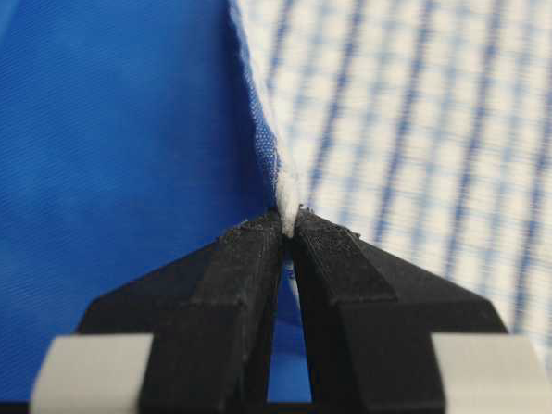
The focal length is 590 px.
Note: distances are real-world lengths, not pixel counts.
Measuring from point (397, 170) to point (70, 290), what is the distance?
130 mm

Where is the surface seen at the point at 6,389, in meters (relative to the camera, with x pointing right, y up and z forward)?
(-0.091, -0.061, 0.196)

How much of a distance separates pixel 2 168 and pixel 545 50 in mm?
218

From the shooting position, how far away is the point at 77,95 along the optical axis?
0.223 metres

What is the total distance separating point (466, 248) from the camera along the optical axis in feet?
0.738

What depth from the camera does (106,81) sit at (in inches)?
8.87

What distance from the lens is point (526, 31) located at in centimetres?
24.1

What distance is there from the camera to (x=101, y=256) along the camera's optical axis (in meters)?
0.210

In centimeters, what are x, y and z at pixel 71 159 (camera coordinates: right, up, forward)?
(-7.6, 1.8, 21.7)

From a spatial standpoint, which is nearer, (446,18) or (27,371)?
(27,371)

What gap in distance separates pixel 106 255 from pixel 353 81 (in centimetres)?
11.8

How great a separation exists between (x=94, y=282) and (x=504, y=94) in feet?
0.574

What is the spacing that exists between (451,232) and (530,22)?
3.72 inches

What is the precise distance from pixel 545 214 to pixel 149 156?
0.502 feet

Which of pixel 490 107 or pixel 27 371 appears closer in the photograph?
pixel 27 371

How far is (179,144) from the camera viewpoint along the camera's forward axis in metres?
0.221

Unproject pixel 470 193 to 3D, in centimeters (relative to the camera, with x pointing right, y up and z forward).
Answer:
(7.5, 0.5, 23.0)

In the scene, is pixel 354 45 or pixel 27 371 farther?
pixel 354 45

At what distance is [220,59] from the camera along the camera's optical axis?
23.0 centimetres

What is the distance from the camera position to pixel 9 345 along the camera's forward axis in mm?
200

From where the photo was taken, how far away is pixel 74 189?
215mm
